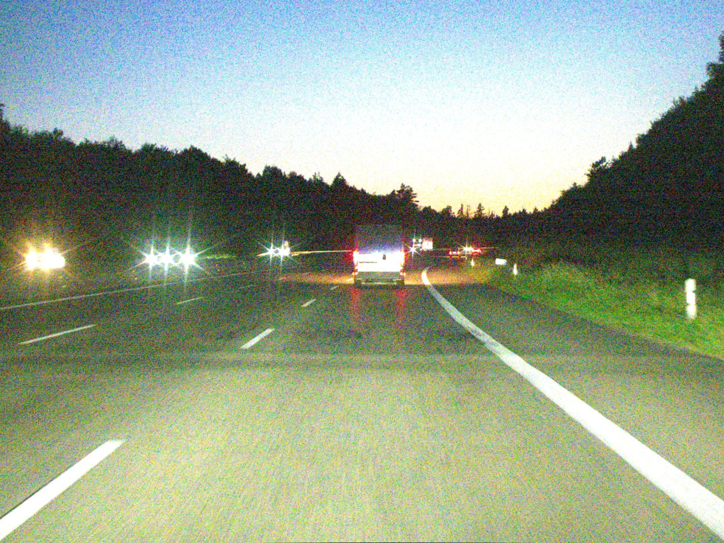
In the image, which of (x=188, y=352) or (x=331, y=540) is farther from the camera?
(x=188, y=352)

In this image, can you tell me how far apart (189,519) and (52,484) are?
5.22 ft

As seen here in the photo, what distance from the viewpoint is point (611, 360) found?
20.1 meters

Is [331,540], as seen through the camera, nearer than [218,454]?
Yes

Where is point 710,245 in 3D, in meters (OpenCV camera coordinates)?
(10.73, -0.81, 47.65)

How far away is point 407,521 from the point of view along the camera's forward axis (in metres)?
8.50

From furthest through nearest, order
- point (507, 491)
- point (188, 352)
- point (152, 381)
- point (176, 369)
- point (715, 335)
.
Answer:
point (715, 335) > point (188, 352) > point (176, 369) > point (152, 381) > point (507, 491)

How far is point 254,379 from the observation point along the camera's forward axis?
16.9 metres

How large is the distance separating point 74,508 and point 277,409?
17.6ft

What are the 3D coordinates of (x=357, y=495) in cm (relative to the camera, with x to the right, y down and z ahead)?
(-3, 136, 946)

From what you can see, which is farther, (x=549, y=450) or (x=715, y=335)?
(x=715, y=335)

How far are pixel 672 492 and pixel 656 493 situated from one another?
0.38ft

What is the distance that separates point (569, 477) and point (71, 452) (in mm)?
3545

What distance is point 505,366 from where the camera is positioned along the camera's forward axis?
62.1 feet

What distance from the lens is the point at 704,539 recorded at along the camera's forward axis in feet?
26.3

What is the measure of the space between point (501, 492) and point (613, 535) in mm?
1456

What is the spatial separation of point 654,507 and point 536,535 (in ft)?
3.85

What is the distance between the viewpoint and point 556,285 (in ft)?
159

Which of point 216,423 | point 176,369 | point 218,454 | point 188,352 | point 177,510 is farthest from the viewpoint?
point 188,352

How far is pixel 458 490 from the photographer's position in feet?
31.2

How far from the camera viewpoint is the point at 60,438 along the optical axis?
38.7 ft

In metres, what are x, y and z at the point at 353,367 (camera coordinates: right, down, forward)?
(-0.11, 1.14, 18.64)

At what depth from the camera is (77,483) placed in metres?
9.72
